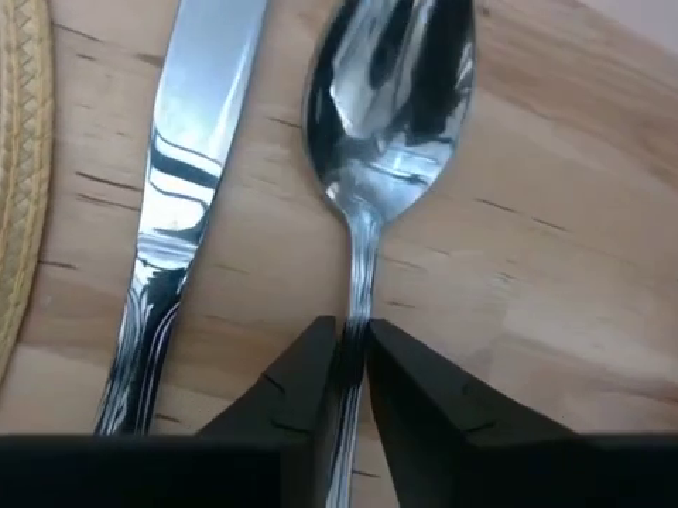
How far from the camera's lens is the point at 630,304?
13.6cm

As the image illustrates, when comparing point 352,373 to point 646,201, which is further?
point 646,201

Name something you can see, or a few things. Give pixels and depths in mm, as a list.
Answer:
- knife [182,184]: 98 mm
- spoon [387,85]: 106 mm

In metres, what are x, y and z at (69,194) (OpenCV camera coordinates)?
(-0.058, -0.013, 0.094)

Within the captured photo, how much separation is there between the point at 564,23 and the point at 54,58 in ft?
0.43

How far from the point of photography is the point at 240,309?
4.07 inches

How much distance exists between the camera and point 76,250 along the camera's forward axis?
3.69 inches

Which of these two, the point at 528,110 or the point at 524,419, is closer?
the point at 524,419

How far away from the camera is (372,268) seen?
0.11 m

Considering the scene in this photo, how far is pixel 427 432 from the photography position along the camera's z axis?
6.9 centimetres

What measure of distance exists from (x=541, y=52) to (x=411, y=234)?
0.07 meters

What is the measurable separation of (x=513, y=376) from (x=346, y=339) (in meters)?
0.05

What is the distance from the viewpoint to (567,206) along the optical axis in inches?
5.15

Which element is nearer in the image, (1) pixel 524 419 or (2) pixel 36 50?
(1) pixel 524 419

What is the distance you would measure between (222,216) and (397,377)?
52 mm

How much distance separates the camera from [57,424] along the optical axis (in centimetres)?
9.2

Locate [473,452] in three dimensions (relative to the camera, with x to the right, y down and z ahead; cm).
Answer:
(1.6, 2.4, 5.5)

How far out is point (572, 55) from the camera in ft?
0.43
